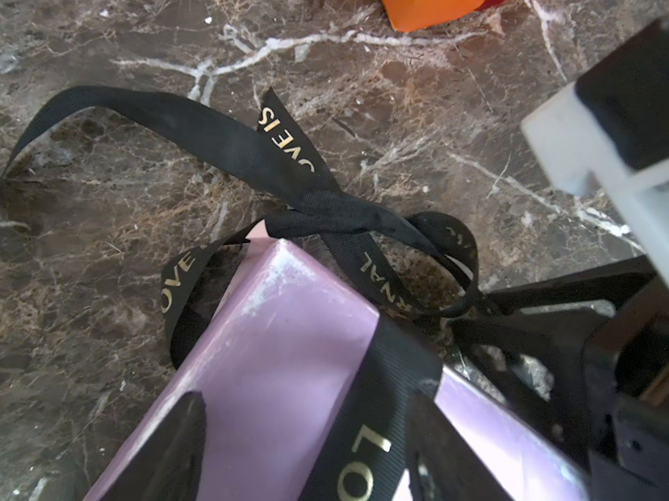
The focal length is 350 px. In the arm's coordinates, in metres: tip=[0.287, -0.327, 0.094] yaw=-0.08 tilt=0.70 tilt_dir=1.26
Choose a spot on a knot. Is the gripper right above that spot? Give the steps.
Knot: at (327, 219)
Spot straight below the gripper: (300, 406)
Gap right in the image ≈ 0.027 m
Gap up in the image ≈ 0.065 m
Image right, in the arm's axes = (cos(yaw), sin(yaw)) = (cos(-0.08), sin(-0.08)) = (0.997, -0.080)
Image up, in the arm's axes = (-sin(yaw), cos(yaw)) = (0.080, 0.997)
Move = gap right × image right + gap up × image up = 0.027 × (0.997, -0.080) + 0.065 × (0.080, 0.997) = (0.032, 0.063) m
Target = tip + move = (0.287, -0.327) + (0.032, 0.063) = (0.319, -0.264) m
Distance to move = √(0.032² + 0.063²) = 0.071 m
Lined up (within 0.02 m)? 0.071 ≥ 0.02, so no
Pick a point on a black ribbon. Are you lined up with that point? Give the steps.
Black ribbon: at (240, 141)
Spot straight below the gripper: (300, 406)
Gap right in the image ≈ -0.019 m
Gap up in the image ≈ 0.103 m
Image right, in the arm's axes = (cos(yaw), sin(yaw)) = (cos(-0.08), sin(-0.08)) = (0.997, -0.080)
Image up, in the arm's axes = (-sin(yaw), cos(yaw)) = (0.080, 0.997)
Move = gap right × image right + gap up × image up = -0.019 × (0.997, -0.080) + 0.103 × (0.080, 0.997) = (-0.011, 0.104) m
Target = tip + move = (0.287, -0.327) + (-0.011, 0.104) = (0.276, -0.223) m
Distance to move = √((-0.011)² + 0.104²) = 0.105 m
Lined up (within 0.02 m)? 0.105 ≥ 0.02, so no
